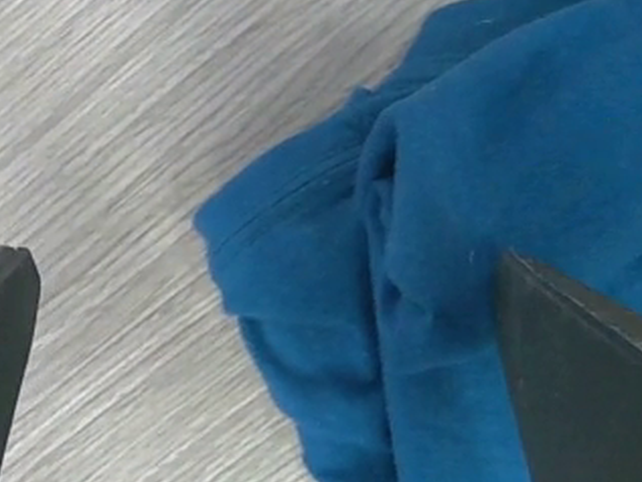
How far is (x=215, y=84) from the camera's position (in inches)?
8.84

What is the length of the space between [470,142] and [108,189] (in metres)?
0.12

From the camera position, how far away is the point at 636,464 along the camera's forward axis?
97 millimetres

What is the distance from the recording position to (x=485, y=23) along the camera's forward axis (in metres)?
0.20

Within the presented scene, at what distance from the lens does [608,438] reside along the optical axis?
0.341 feet

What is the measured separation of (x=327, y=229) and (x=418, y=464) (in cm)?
5.7

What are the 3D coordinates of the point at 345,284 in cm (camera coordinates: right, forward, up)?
(0.5, 18.6, -1.0)

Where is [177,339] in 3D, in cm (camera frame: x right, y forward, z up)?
(-4.2, 23.3, -2.8)

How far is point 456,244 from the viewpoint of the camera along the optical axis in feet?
0.51

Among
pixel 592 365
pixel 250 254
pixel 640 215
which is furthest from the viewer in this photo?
pixel 250 254

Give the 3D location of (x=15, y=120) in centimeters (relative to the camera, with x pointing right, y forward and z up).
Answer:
(-9.2, 23.3, 3.6)

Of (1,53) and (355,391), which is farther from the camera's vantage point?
(1,53)

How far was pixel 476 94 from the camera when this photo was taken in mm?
157

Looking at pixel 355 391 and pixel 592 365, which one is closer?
pixel 592 365

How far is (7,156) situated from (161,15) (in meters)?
0.06

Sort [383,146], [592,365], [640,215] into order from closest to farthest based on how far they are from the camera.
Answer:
[592,365] → [640,215] → [383,146]

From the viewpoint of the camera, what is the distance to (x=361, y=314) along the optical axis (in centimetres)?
18.6

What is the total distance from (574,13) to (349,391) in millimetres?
99

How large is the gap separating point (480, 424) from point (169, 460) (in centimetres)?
10.0

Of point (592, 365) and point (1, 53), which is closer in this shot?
point (592, 365)

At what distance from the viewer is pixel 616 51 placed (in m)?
0.15

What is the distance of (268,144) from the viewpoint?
0.22m
